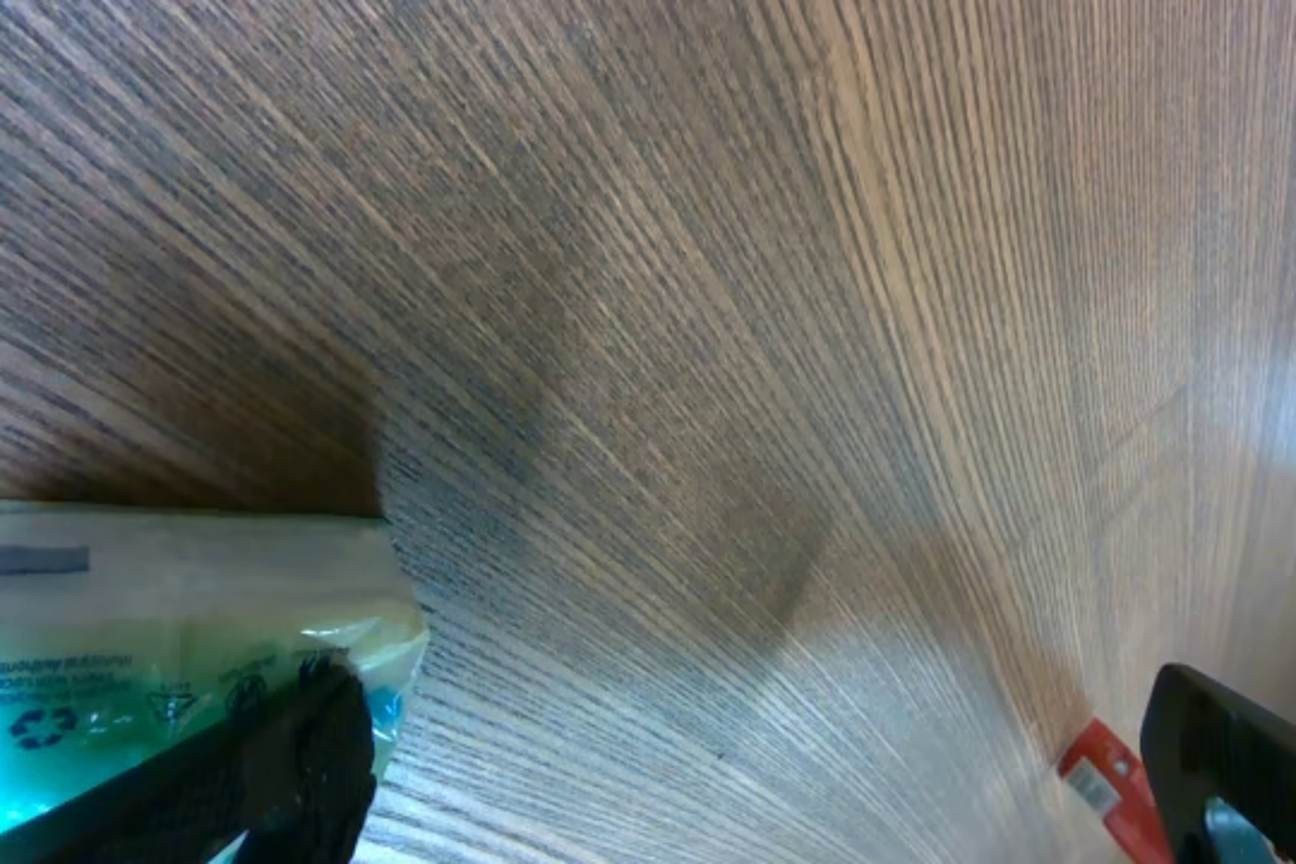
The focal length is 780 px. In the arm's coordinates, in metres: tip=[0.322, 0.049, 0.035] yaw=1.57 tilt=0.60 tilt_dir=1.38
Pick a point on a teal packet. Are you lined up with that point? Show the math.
Teal packet: pixel (166, 613)
Going straight down, the gripper lands at: (583, 499)
Offset right in the image: about -0.053 m
Offset up in the image: about 0.020 m (as if seen from straight overhead; perspective puts the point's pixel below the landing spot)
Image right, in the arm's axes = (cos(yaw), sin(yaw)) = (cos(1.57), sin(1.57)) = (0.001, 1.000)
Image up, in the arm's axes = (-sin(yaw), cos(yaw)) = (-1.000, 0.001)
Move = offset right * image right + offset up * image up = -0.053 * (0.001, 1.000) + 0.020 * (-1.000, 0.001) = (-0.020, -0.053) m
Goal = tip + move = (0.322, 0.049) + (-0.020, -0.053) = (0.302, -0.004) m
Distance to move = sqrt((-0.020)^2 + (-0.053)^2) = 0.057 m
Lined up (within 0.02 m)? 0.057 >= 0.02, so no
